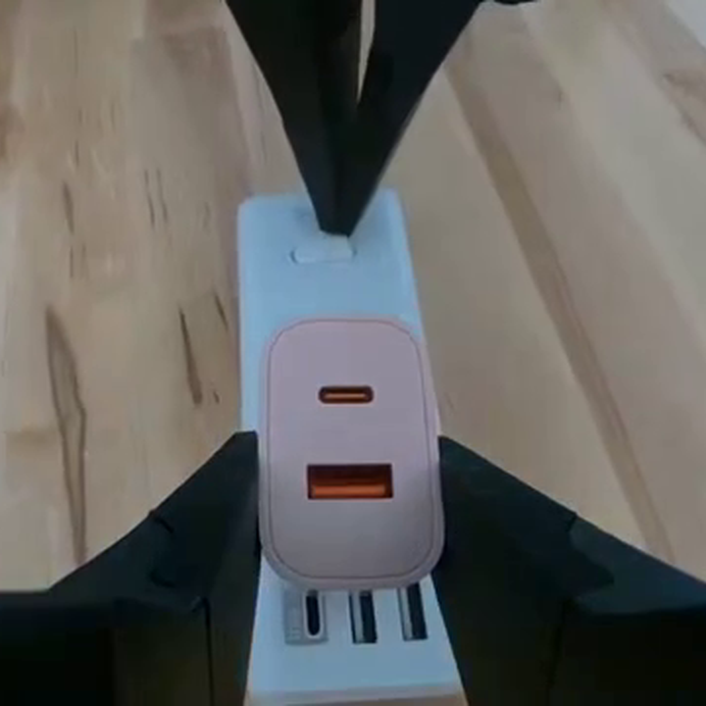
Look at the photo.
Operator: How wide does the hand have to open to take the pink charger?
Robot: 2.6 cm
Operator: I need the length of the pink charger.
Robot: 4.0 cm
Operator: Give the depth of the pink charger relative to the camera.
Robot: 8.8 cm
